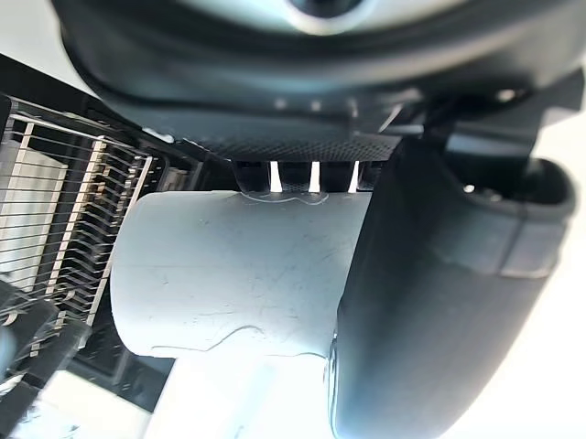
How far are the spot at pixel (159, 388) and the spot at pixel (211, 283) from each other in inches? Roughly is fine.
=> 25
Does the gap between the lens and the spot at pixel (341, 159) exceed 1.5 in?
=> yes
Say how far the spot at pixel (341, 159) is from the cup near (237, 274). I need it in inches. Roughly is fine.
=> 2
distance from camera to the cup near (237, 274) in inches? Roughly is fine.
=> 3
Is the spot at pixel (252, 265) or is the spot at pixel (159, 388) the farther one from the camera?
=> spot at pixel (159, 388)
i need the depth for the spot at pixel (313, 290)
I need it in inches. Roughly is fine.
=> 3
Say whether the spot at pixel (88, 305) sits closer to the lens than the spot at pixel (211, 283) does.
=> no
